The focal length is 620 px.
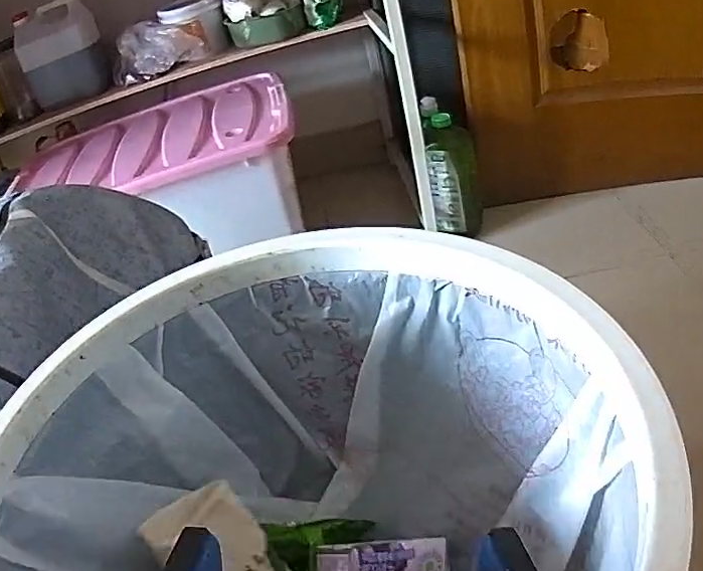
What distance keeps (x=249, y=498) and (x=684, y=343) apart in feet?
2.615

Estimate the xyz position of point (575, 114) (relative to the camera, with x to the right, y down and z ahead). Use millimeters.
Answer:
(427, -343, 1116)

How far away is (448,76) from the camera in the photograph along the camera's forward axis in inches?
44.58

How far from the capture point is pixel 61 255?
1.232 ft

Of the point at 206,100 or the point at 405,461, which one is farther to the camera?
the point at 206,100

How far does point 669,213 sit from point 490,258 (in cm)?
108.4

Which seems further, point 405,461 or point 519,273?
point 405,461

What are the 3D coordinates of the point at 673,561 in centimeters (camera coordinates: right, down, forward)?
(7.7, 6.2, 12.1)

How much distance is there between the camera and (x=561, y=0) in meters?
0.990

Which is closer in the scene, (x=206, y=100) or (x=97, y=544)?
(x=97, y=544)

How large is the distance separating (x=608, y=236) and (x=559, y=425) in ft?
3.267

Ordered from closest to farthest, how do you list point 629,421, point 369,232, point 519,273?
point 629,421 → point 519,273 → point 369,232

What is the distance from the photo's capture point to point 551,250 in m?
1.094

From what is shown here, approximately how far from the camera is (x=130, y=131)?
108.8 cm

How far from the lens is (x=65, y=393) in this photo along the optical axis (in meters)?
0.235

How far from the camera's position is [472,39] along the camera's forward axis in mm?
1034

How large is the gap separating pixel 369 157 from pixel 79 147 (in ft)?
2.132

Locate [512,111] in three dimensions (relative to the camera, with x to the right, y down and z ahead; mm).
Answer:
(299, -336, 1112)

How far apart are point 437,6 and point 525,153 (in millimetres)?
328

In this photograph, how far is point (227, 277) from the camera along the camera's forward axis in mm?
268

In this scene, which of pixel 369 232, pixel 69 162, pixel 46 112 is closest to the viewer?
pixel 369 232

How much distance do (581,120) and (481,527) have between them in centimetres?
104.6

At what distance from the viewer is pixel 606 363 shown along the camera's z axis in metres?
0.181
